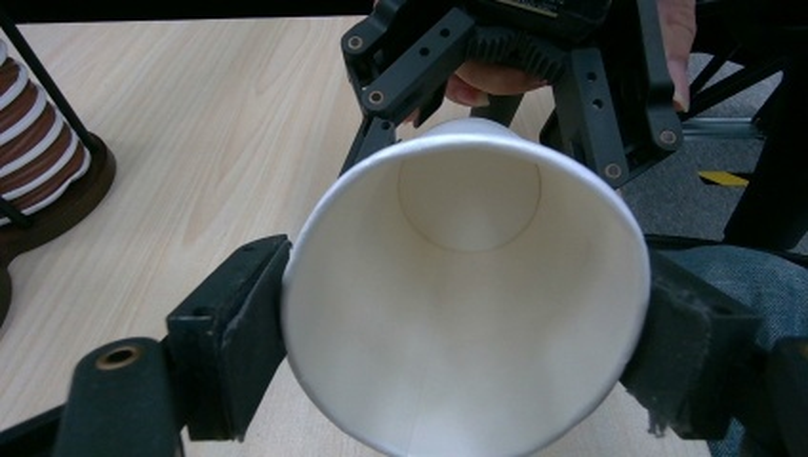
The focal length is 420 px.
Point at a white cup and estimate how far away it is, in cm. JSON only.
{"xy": [397, 315], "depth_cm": 10.3}
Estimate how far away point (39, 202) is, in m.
0.238
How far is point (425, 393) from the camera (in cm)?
9.4
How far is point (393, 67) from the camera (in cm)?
13.5
